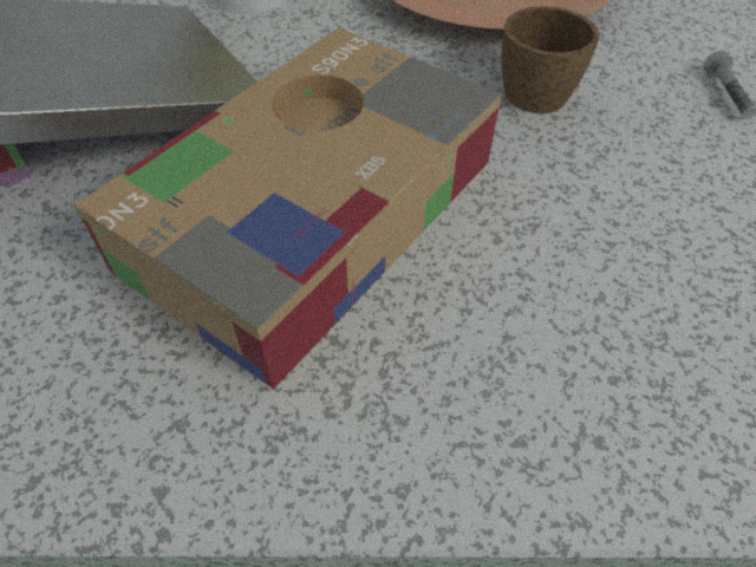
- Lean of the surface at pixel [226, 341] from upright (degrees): 0°
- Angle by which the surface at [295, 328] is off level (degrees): 90°
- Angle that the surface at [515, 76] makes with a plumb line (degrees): 9°
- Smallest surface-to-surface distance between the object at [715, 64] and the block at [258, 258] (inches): 6in
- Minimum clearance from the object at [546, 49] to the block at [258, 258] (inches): 2in
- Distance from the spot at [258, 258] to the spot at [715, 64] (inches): 13in
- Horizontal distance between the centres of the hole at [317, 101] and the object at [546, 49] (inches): 6in
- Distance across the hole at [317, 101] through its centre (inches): 2in
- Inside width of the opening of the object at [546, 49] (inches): 2in
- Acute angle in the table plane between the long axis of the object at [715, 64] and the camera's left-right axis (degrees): 89°
